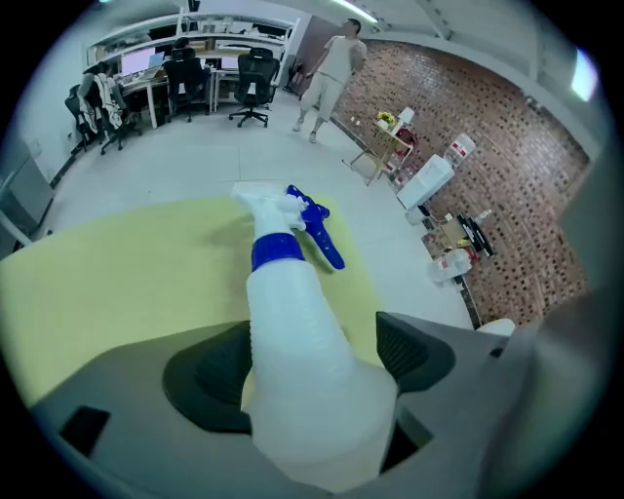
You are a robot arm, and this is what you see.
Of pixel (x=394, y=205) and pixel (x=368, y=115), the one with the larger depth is pixel (x=368, y=115).
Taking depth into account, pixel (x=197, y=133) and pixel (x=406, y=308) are 3.07 meters apart.
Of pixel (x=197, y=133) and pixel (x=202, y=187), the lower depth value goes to pixel (x=202, y=187).
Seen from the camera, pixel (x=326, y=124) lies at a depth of 2.91 meters.
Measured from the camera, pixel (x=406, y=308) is 1.08 meters away.
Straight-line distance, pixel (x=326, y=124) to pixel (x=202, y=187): 3.32 meters.
